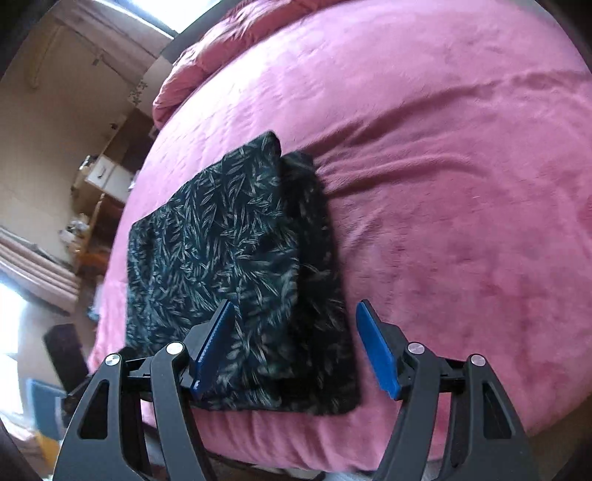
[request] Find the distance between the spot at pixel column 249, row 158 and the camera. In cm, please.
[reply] 16.0 cm.
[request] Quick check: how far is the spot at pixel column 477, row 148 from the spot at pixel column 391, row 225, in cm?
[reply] 8.4 cm.
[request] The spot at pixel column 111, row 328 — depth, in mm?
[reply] 372 mm.
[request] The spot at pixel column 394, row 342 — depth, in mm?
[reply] 77 mm.
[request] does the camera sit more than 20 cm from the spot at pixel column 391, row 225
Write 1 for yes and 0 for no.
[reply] 0
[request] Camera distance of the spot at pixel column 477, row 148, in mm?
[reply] 104 mm.
